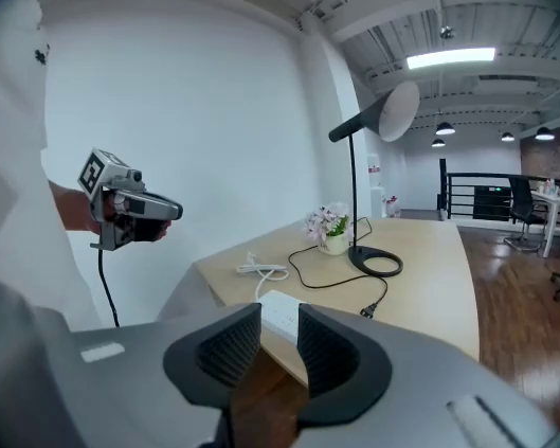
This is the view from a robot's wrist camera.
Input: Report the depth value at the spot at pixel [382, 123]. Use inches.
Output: ~11.2 in
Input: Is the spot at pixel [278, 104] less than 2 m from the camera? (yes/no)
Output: yes
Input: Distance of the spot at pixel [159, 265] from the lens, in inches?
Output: ~24.6 in
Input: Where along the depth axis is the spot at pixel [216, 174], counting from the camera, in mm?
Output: ~787 mm
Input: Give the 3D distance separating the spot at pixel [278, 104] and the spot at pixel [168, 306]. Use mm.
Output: ~1454 mm
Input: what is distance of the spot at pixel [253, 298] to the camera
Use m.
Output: ~0.424 m
